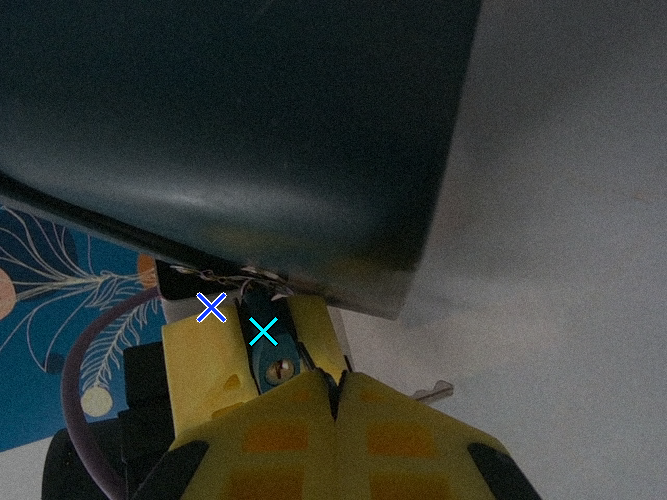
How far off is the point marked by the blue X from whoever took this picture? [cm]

~19.7 cm

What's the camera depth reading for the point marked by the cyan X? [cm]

~10.5 cm

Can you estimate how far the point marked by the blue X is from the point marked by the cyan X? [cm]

~10.1 cm

